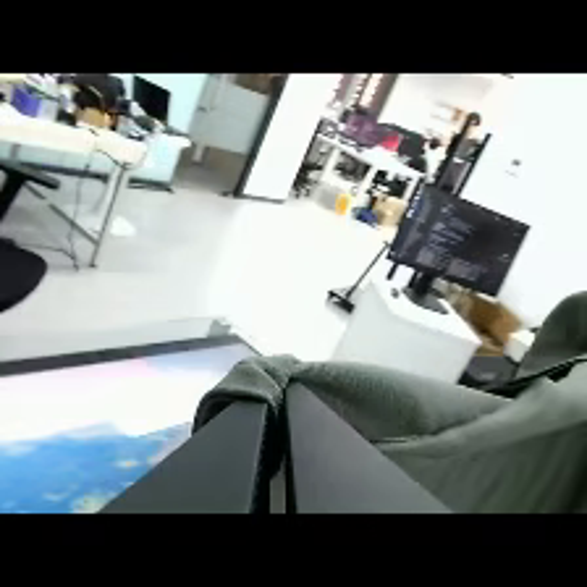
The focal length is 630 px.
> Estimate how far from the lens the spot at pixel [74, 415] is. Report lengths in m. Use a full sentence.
The distance from the camera to the spot at pixel [74, 415] is 1.06 m.
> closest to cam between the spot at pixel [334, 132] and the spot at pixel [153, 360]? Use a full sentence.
In the comparison between the spot at pixel [334, 132] and the spot at pixel [153, 360], the closer to the camera is the spot at pixel [153, 360].
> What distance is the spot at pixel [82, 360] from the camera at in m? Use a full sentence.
The z-distance from the camera to the spot at pixel [82, 360] is 1.22 m.
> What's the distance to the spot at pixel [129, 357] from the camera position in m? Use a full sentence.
From where the picture was taken, the spot at pixel [129, 357] is about 1.30 m away.
